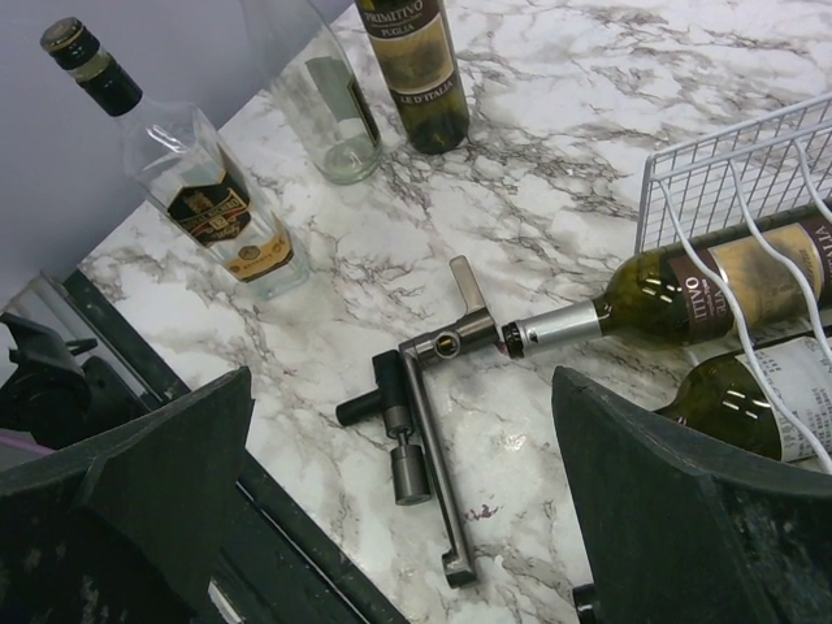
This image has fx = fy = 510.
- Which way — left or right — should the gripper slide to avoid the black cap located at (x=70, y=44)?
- right
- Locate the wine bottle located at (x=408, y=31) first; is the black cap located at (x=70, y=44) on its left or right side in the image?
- left
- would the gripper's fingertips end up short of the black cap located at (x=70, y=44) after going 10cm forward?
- yes
